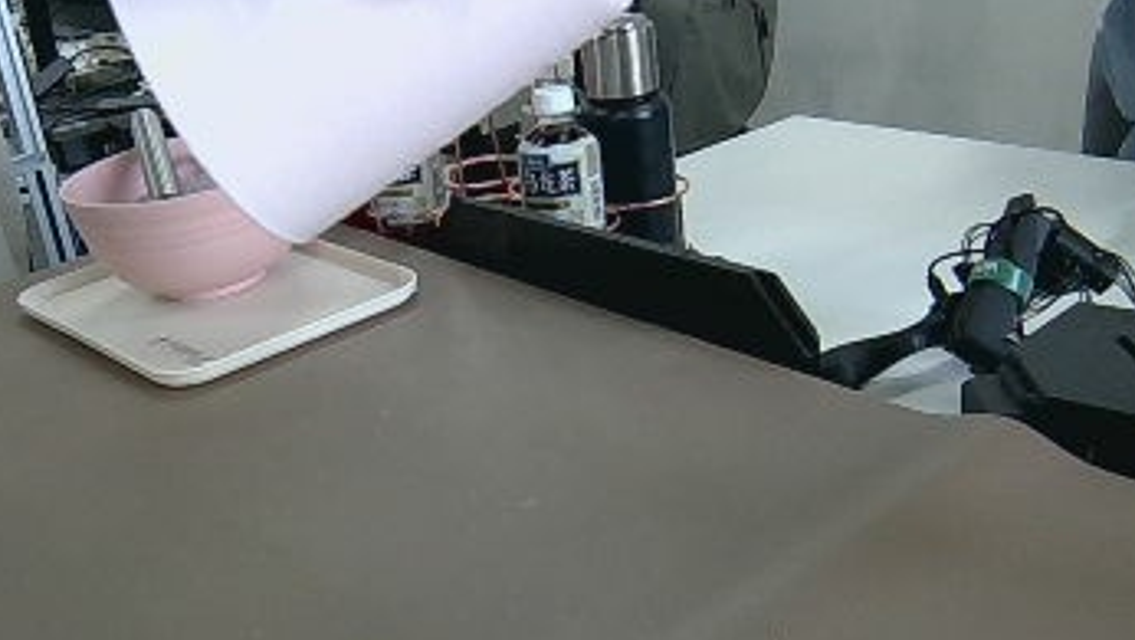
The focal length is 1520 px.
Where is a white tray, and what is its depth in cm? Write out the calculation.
Position in the image: (323, 290)
Opposite edges: (63, 331), (406, 301)
Span in the image = sqrt((406 - 63)^2 + (331 - 301)^2) = 344 px
Real span: about 26.4 cm
Depth = focal length * real span / span in the image = 1520 * 26.4 / 344 = 116.7 cm
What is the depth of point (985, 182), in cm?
145.7
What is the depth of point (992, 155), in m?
1.529
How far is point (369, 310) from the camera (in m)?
1.097
